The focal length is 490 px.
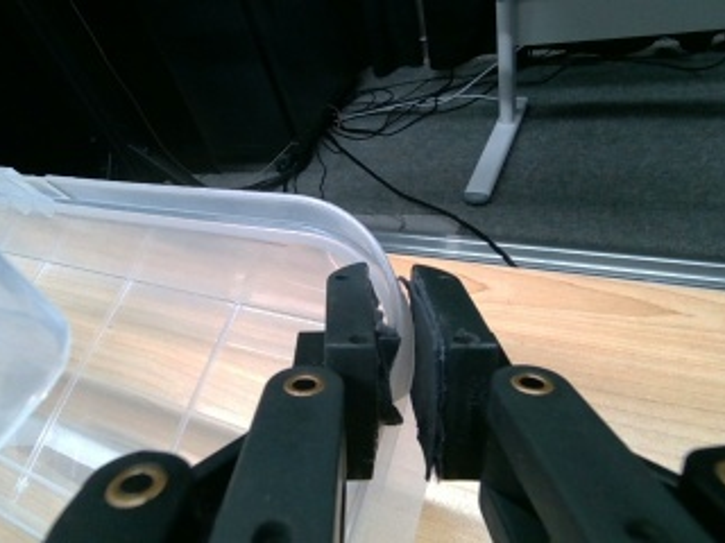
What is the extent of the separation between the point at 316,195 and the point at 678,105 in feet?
3.535

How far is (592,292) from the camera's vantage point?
266 mm

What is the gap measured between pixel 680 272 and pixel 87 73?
4.798 ft

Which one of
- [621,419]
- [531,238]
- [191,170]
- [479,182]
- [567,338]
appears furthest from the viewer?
[191,170]

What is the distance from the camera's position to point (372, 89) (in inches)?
74.42

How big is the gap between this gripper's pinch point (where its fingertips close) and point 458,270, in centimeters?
19.3

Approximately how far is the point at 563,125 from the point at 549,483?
1605 millimetres

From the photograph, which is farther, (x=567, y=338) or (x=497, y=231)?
(x=497, y=231)

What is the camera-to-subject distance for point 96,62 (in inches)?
48.14

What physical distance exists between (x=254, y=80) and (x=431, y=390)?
1.427 m

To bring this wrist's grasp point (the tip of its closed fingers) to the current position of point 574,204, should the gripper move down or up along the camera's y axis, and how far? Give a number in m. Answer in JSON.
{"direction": "up", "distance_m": 0.174}

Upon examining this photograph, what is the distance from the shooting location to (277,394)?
0.067 metres

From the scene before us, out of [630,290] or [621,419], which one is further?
[630,290]

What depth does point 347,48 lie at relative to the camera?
1.793 m

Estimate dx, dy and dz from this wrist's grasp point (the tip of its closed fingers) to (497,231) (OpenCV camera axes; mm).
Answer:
(332, -106, 1133)

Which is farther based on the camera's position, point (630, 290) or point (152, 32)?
point (152, 32)

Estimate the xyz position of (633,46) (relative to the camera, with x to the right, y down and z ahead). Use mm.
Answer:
(886, -739, 1622)

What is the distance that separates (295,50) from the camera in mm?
1460

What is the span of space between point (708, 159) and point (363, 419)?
1483mm

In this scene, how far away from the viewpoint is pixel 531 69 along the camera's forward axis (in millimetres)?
1747

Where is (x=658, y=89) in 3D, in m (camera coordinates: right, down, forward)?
(0.885, -0.547, 1.486)

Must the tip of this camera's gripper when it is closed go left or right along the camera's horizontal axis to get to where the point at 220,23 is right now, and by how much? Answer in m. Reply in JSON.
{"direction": "left", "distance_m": 0.369}

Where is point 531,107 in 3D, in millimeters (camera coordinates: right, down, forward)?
(536, -523, 1575)

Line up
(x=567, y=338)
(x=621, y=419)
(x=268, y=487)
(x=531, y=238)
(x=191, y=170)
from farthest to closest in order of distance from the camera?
(x=191, y=170)
(x=531, y=238)
(x=567, y=338)
(x=621, y=419)
(x=268, y=487)

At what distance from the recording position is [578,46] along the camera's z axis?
5.521 ft

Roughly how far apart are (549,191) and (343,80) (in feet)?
2.912

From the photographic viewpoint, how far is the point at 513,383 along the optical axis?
70 mm
